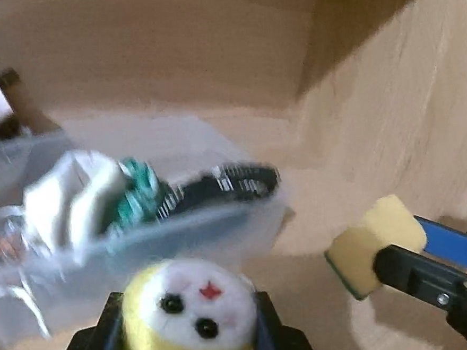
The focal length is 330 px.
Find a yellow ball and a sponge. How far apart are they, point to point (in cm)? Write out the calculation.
Yellow ball: pixel (188, 315), depth ≈ 9.5 cm
Sponge: pixel (389, 224), depth ≈ 15.2 cm
Offset across the image ≈ 11.1 cm
Depth offset = 15.2 - 9.5 = 5.7 cm
Straight-line distance = √(offset across the image² + depth offset²) = √(11.1² + 5.7²) = 12.5 cm
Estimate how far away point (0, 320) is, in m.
0.166
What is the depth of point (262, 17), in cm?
39.0
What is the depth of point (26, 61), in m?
0.304
